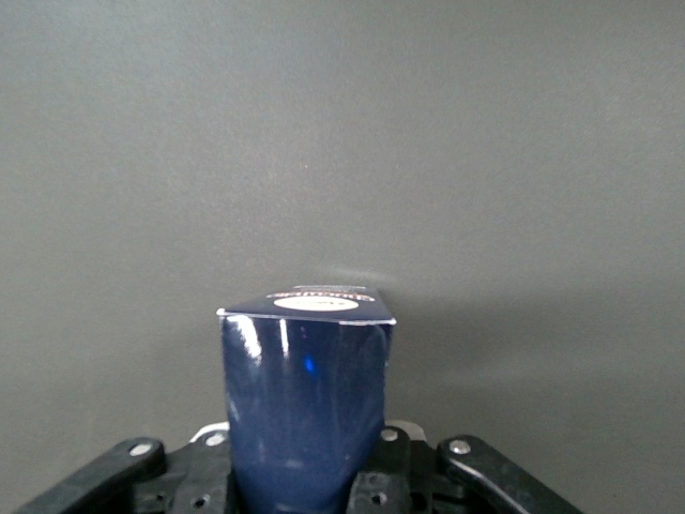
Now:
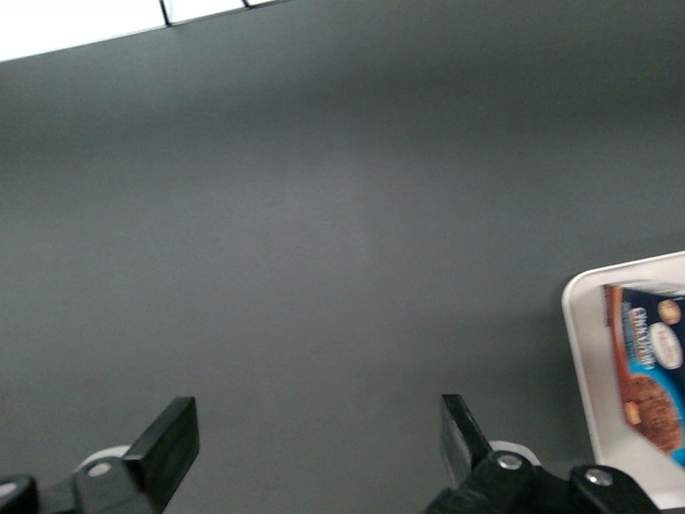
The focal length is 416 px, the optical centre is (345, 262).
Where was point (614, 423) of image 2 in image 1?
out of view
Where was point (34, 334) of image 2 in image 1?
out of view
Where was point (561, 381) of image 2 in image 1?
out of view
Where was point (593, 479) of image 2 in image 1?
on the gripper
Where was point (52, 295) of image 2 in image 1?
out of view
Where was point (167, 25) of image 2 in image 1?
out of view
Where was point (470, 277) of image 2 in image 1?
out of view
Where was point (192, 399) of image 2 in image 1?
on the gripper
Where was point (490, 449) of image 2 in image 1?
on the gripper
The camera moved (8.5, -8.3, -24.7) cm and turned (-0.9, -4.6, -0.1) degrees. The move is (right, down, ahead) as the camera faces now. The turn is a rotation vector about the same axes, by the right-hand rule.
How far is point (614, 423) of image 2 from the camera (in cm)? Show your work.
Same point in image 1: out of view, so can't triangulate
Estimated depth ≈ 44.4 cm
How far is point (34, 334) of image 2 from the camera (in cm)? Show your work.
Same point in image 1: out of view, so can't triangulate
Estimated depth ≈ 51.3 cm
